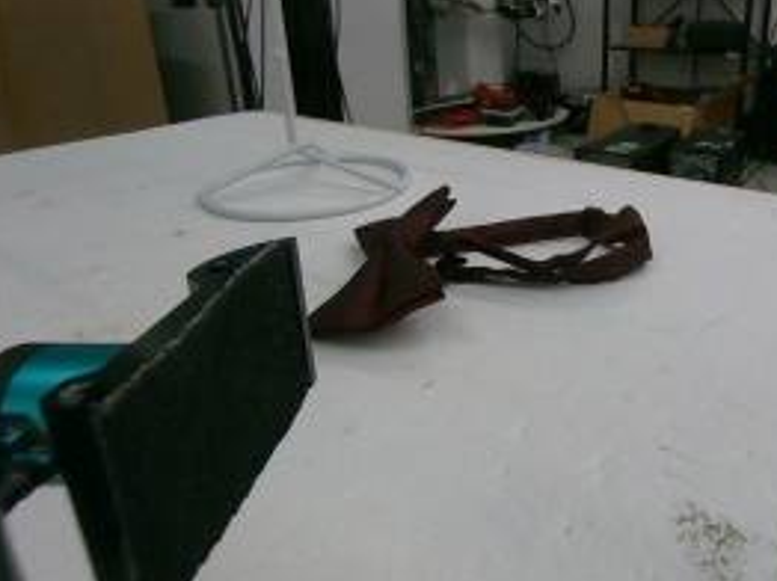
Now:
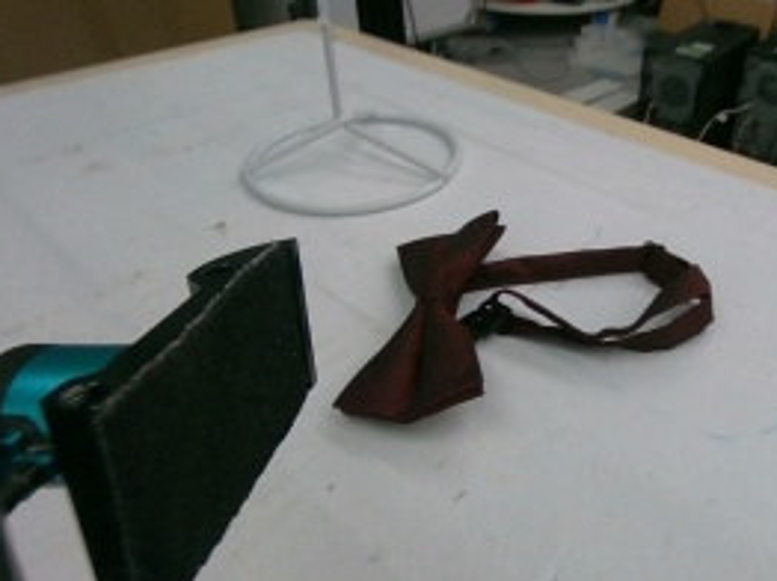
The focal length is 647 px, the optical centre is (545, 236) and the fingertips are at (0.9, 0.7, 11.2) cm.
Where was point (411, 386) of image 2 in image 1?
[375, 303]
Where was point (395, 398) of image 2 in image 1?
[360, 312]
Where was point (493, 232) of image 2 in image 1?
[445, 203]
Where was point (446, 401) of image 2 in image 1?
[408, 304]
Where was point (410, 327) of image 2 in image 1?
[372, 263]
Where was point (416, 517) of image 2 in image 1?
[387, 400]
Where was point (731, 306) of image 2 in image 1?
[666, 252]
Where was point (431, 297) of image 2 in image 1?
[390, 242]
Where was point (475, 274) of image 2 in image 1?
[431, 237]
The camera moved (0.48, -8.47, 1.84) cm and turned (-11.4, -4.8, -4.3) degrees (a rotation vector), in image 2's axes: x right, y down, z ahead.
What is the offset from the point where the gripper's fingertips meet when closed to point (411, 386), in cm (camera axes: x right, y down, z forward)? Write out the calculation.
Match in image 1: (375, 303)
Lens distortion: small
Without the rotation = (375, 303) rotated by (11.4, 4.8, 4.3) degrees = (432, 163)
Shift in y = 163 - 386 = -223 px
Pixels from centre = 163 - 236 = -73 px
Depth = (focal length · move down - pixels from centre · move ahead) / shift = (647 · (-8.47) - (-73) · 1.84) / (-223) = (-5480.09 - (-134.32)) / (-223) = -5345.77 / (-223) = 24.0 cm
Right of the camera = (x - centre x) · depth / focal length = (411 - 545) · 24.0 / 647 = -5.0 cm
Down from the camera = (y - centre y) · depth / focal length = (386 - 236) · 24.0 / 647 = 5.6 cm
Offset = (right, down, depth) - fingertips = (-5.0, 5.6, 24.0) - (0.9, 0.7, 11.2) = (-5.9, 4.9, 12.8) cm
Between the fingers? no
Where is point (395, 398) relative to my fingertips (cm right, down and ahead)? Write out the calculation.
Match in image 1: (360, 312)
Lens distortion: small
Without the rotation = (360, 312) rotated by (11.4, 4.8, 4.3) degrees = (417, 171)
Shift in y = 171 - 398 = -227 px
Pixels from centre = 171 - 236 = -65 px
Depth = (focal length · move down - pixels from centre · move ahead) / shift = (647 · (-8.47) - (-65) · 1.84) / (-227) = (-5480.09 - (-119.6)) / (-227) = -5360.49 / (-227) = 23.6 cm
Right of the camera = (x - centre x) · depth / focal length = (395 - 545) · 23.6 / 647 = -5.5 cm
Down from the camera = (y - centre y) · depth / focal length = (398 - 236) · 23.6 / 647 = 5.9 cm
Offset = (right, down, depth) - fingertips = (-5.5, 5.9, 23.6) - (0.9, 0.7, 11.2) = (-6.4, 5.2, 12.4) cm
Between the fingers? no
